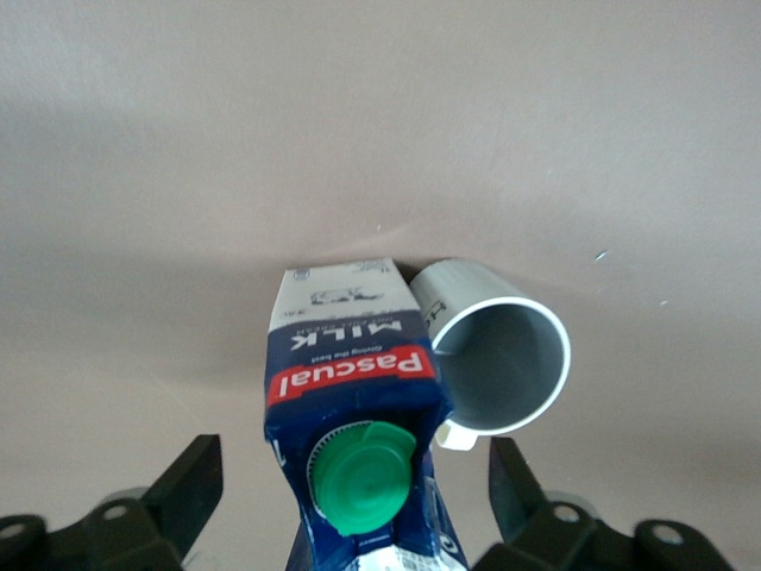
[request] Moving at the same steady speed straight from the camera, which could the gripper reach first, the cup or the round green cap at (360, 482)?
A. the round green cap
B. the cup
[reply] A.
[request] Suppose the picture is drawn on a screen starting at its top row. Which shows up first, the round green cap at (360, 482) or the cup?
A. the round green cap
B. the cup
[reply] B.
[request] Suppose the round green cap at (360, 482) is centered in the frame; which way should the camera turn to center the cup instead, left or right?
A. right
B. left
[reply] A.
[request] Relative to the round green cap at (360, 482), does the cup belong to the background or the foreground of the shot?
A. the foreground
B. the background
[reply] B.
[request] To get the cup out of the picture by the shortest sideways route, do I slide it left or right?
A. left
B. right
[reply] B.
